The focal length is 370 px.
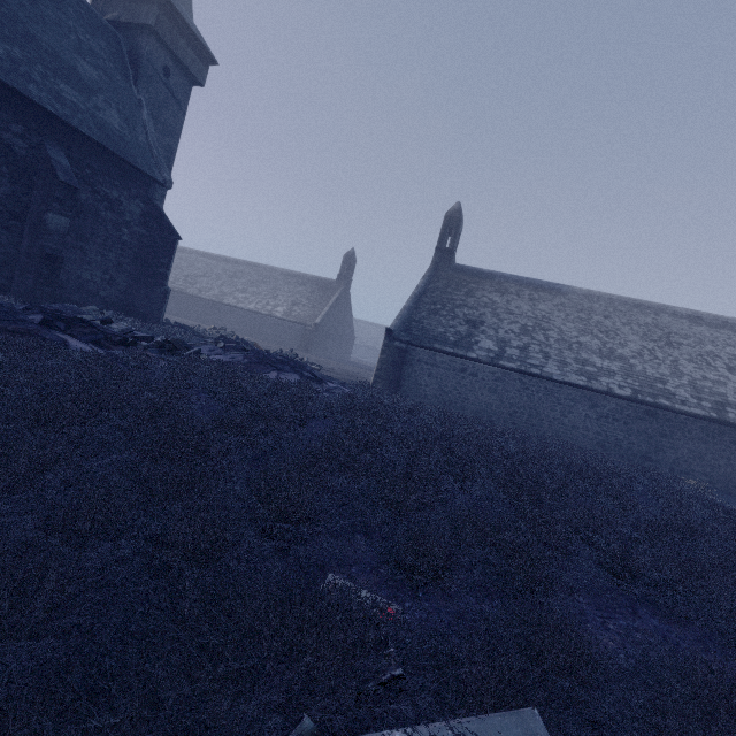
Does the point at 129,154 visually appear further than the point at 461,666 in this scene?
Yes

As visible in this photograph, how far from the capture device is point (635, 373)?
58.0ft

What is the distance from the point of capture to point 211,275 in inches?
1763

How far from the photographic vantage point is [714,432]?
15.9 meters

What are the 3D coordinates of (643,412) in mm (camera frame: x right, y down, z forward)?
(12396, 1993, 16562)

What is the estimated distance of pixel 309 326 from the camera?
124 feet

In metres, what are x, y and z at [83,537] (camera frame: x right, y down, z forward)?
(-1.76, 1.05, 2.28)

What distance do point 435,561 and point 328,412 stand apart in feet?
18.0

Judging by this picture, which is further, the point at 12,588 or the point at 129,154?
the point at 129,154

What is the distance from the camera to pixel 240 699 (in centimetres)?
152

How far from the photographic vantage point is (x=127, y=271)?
17.1 metres

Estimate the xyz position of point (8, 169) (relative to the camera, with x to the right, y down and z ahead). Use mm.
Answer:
(-11902, -6570, 12188)

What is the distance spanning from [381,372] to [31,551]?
17.6 metres

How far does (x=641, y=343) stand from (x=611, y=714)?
22.0 metres

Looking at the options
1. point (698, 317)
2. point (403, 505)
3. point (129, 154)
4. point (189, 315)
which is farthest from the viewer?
point (189, 315)

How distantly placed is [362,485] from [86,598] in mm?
2682

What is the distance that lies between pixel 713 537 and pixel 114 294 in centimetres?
2114

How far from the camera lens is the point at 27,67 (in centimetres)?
1232

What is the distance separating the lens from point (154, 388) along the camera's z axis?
601 cm

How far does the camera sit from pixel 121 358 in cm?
905

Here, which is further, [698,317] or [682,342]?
[698,317]

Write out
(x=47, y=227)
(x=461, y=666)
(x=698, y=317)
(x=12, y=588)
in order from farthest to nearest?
(x=698, y=317)
(x=47, y=227)
(x=461, y=666)
(x=12, y=588)

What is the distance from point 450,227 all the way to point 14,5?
21441 millimetres
